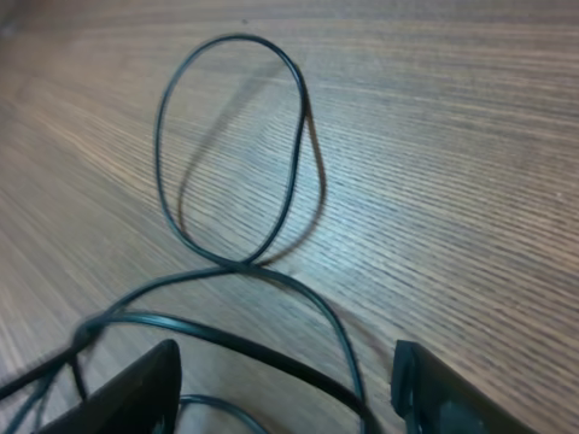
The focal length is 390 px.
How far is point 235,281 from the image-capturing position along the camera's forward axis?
0.193 meters

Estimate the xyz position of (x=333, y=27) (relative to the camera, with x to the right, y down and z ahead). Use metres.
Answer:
(0.026, -0.110, 0.226)

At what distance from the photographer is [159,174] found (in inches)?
10.17

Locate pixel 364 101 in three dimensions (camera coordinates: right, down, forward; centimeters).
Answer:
(3.8, -5.7, 19.4)

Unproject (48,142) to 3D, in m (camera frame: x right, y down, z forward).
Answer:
(-0.227, -0.070, 0.368)

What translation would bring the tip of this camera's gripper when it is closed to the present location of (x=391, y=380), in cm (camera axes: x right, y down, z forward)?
(3.6, 2.5, 4.6)

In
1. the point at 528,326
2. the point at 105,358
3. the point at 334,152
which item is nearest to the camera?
the point at 528,326

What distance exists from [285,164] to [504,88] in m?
0.105

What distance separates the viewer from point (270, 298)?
0.589 feet

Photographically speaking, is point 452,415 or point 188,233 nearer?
point 452,415

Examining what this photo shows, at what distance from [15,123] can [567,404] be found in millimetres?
529

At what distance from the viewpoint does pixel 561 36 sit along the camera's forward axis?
156 mm

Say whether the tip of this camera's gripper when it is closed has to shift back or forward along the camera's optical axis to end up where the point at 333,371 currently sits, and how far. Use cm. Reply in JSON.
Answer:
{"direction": "forward", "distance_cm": 5.8}

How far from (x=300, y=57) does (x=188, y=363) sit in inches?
7.07

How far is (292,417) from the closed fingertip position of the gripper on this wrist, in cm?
7.5

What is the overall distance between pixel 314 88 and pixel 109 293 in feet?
0.567

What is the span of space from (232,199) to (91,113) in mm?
210

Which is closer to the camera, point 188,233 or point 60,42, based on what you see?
point 188,233

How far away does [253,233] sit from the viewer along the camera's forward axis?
199mm

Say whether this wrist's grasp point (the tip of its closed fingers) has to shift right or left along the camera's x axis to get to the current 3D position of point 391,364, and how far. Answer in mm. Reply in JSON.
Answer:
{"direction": "right", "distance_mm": 37}

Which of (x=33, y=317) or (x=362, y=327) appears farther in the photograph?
(x=33, y=317)

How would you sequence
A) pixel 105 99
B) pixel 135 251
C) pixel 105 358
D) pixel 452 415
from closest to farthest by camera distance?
pixel 452 415 → pixel 105 358 → pixel 135 251 → pixel 105 99

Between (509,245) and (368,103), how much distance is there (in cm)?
9.5

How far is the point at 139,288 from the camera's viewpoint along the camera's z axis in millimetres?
227

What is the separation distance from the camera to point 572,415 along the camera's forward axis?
0.112 metres

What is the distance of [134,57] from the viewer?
0.344m

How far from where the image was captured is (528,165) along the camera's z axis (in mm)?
144
